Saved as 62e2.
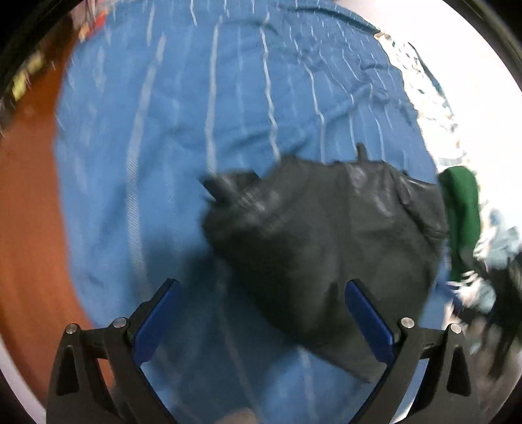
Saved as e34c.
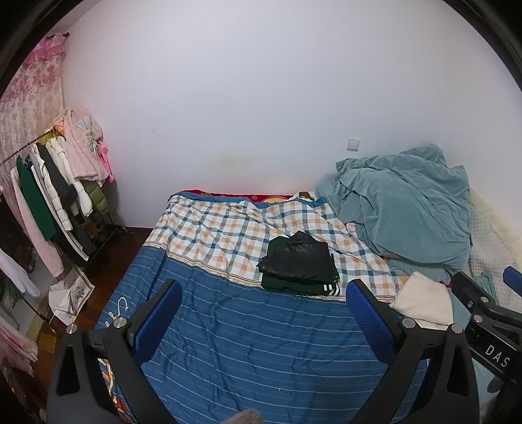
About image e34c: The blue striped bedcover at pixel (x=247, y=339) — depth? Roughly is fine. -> 0.60 m
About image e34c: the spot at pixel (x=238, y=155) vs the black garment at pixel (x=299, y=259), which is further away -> The spot at pixel (x=238, y=155)
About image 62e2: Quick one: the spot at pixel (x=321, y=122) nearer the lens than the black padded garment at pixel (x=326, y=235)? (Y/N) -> N
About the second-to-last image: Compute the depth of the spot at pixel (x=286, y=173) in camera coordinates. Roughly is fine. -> 0.16 m
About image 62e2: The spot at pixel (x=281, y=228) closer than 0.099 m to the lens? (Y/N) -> N
